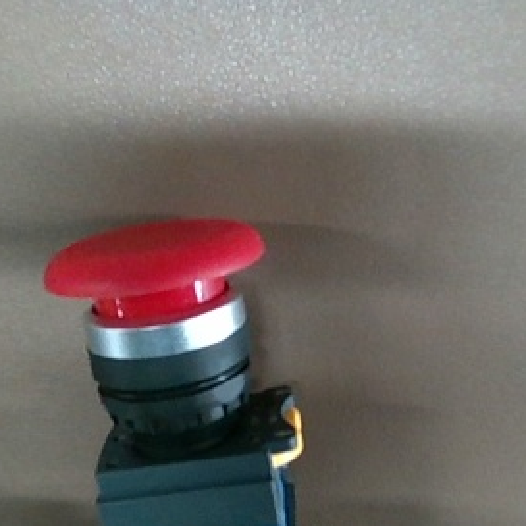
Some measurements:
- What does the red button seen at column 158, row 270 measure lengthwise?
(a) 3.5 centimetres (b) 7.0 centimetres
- a
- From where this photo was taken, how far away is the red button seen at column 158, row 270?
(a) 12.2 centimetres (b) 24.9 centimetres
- a
